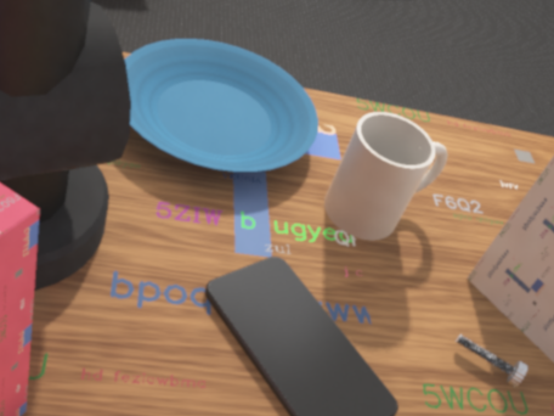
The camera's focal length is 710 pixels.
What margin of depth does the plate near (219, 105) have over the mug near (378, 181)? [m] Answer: 0.115 meters.
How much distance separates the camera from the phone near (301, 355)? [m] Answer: 0.500 meters.
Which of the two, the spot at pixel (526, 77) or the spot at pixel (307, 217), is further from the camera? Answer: The spot at pixel (526, 77).
